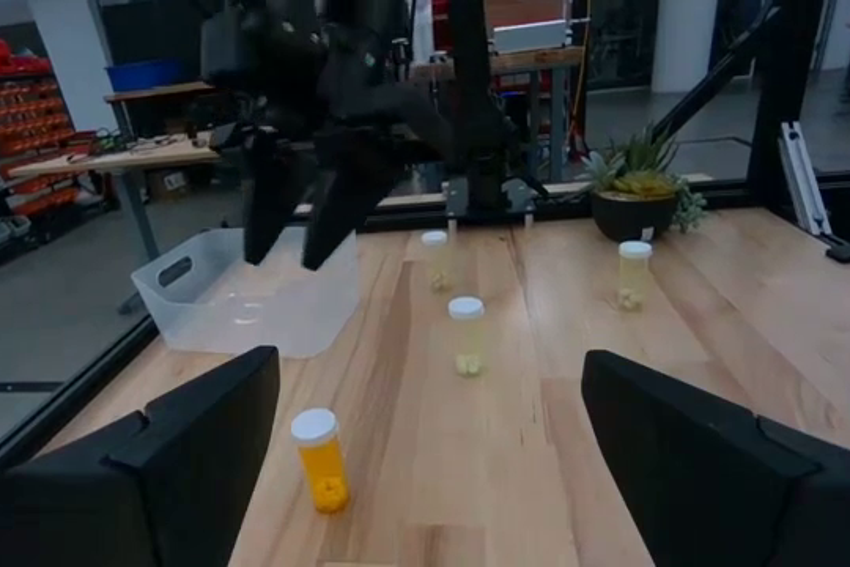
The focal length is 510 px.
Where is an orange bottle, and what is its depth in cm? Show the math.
Location: (320, 459)
Edges: (303, 464), (342, 457)
Span in the image = sqrt((342 - 303)**2 + (464 - 457)**2) = 40 px
Real span ~ 2.2 cm
Depth = focal length * real span / span in the image = 510 * 2.2 / 40 = 28.1 cm
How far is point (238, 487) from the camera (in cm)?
8.5
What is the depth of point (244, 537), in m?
0.295
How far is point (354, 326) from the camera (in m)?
0.514
